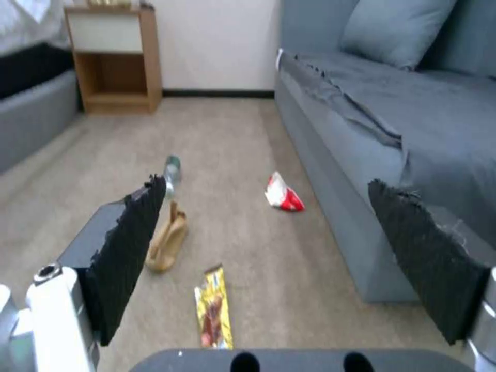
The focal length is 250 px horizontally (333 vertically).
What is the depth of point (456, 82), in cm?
90.2
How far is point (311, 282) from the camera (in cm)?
64.9
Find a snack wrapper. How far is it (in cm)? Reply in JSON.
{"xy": [211, 296], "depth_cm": 58.4}
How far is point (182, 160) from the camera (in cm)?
110.3
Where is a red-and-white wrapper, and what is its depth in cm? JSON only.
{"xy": [281, 197], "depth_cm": 86.5}
